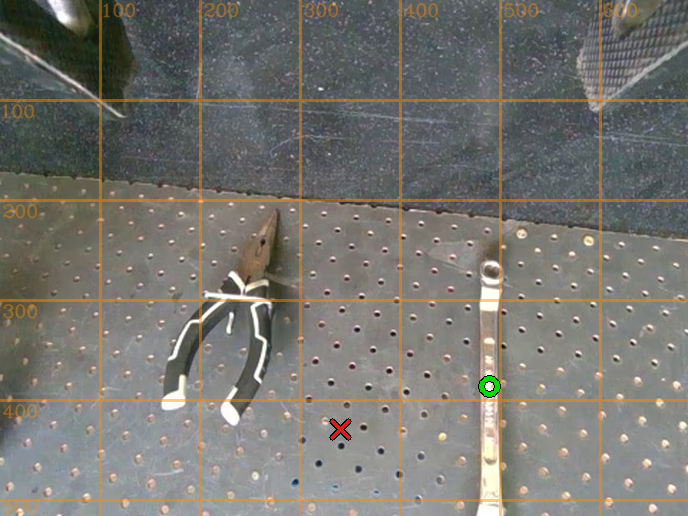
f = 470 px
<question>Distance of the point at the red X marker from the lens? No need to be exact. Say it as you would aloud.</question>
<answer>thirty-one centimetres</answer>
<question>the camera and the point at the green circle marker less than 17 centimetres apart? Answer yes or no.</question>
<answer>no</answer>
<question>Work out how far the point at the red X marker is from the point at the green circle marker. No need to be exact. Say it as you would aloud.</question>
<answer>ten centimetres</answer>
